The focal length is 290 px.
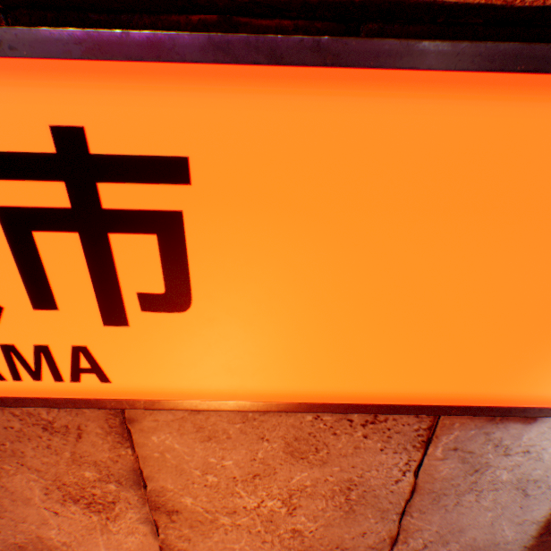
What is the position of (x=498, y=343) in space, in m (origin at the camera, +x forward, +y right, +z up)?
(1.40, 1.09, -0.34)

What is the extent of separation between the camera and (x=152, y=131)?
1019mm

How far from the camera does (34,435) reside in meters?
1.91

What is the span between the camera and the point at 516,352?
55.9 inches

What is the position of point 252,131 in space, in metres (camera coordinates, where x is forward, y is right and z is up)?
(1.02, -0.08, 0.51)

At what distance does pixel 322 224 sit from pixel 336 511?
2365mm

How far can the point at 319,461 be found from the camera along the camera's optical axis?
202cm

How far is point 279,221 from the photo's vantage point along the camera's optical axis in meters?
1.15

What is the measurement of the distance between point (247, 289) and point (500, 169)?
109 cm

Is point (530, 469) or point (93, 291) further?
point (530, 469)

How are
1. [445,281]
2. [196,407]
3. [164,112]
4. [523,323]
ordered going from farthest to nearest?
1. [196,407]
2. [523,323]
3. [445,281]
4. [164,112]

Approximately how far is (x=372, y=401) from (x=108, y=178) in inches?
64.5

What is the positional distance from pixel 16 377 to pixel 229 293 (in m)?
1.25

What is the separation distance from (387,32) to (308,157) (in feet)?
1.60

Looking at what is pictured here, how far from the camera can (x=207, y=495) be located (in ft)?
7.22

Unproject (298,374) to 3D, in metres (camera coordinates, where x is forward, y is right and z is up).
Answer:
(1.48, 0.12, -0.51)

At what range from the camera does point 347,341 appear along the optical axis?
1393mm

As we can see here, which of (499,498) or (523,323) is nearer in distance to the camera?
(523,323)

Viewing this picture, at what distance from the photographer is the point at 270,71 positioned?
94cm

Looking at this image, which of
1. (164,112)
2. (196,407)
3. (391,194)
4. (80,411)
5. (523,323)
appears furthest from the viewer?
(80,411)

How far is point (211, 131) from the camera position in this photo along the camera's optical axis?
1.02 m

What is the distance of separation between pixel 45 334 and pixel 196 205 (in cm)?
101

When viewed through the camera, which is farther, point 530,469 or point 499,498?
point 499,498
